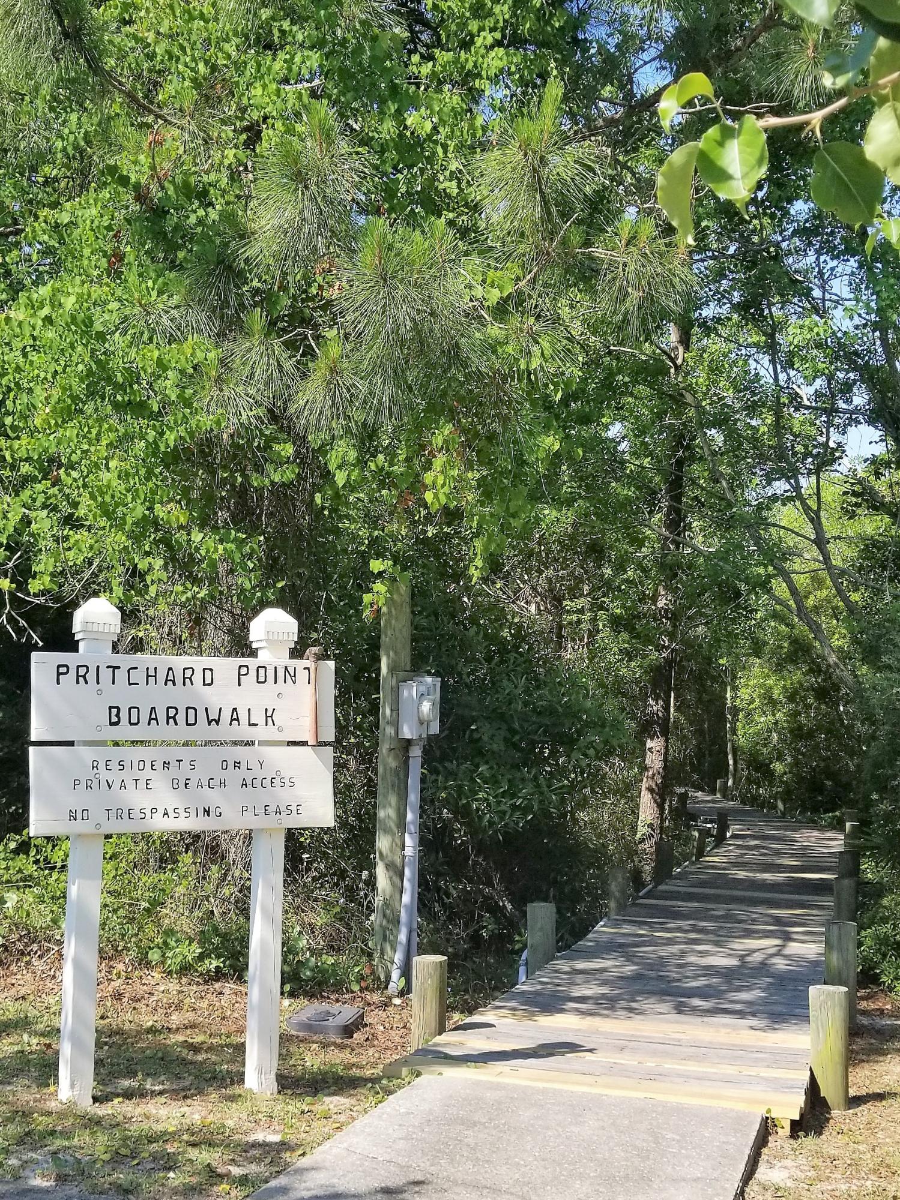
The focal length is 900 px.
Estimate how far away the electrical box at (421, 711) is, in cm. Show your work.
Endpoints: (419, 677), (418, 739)
Actual size ≈ 32.1 cm
Apparent size = √((419 − 418)² + (739 − 677)²) = 62 px
Depth = focal length × actual size / apparent size = 900 × 32.1 / 62 = 466.0 cm
